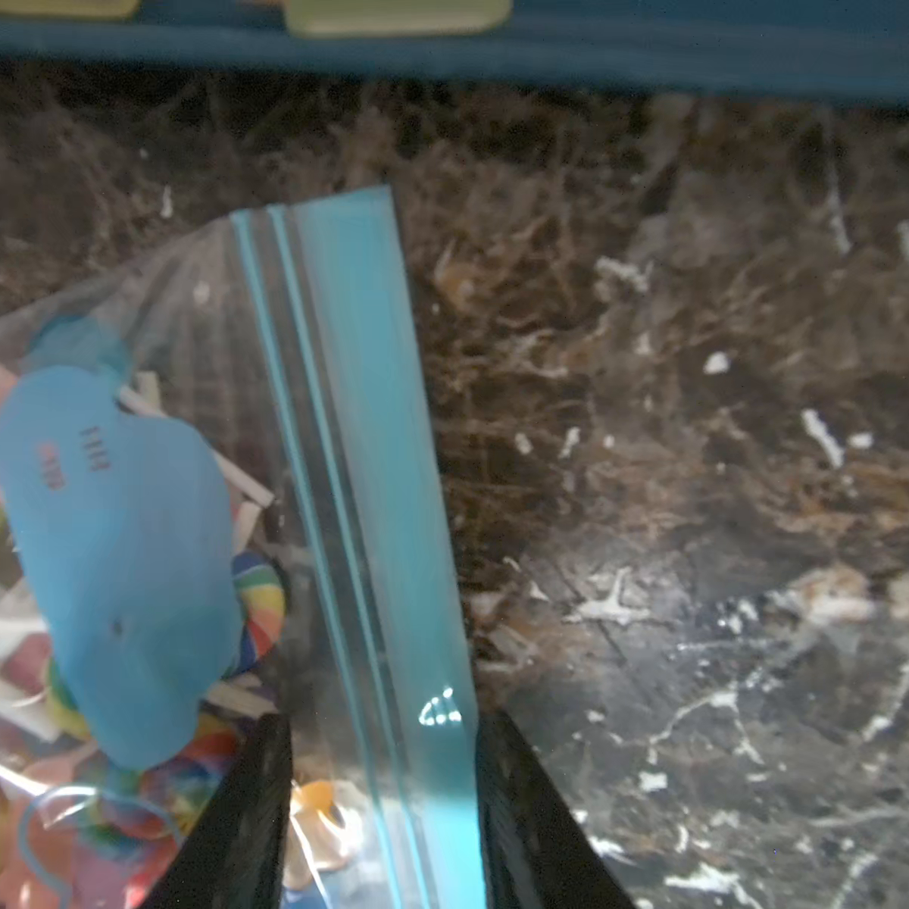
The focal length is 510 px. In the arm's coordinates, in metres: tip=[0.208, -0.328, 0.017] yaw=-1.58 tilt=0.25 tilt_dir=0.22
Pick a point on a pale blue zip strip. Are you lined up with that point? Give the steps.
Pale blue zip strip: pixel (243, 216)
Going straight down, the gripper lands at: (381, 730)
Error right in the picture ≈ -0.021 m
Error up in the picture ≈ 0.087 m
Picture right, in the arm's axes = (cos(yaw), sin(yaw)) = (cos(-1.58), sin(-1.58)) = (-0.009, -1.000)
Picture up, in the arm's axes = (-sin(yaw), cos(yaw)) = (1.000, -0.009)
Move = error right · picture right + error up · picture up = -0.021 · (-0.009, -1.000) + 0.087 · (1.000, -0.009) = (0.087, 0.020) m
New position = tip + move = (0.208, -0.328) + (0.087, 0.020) = (0.295, -0.308) m
Distance to move = √(0.087² + 0.020²) = 0.089 m
Lined up (within 0.02 m)? 0.089 ≥ 0.02, so no
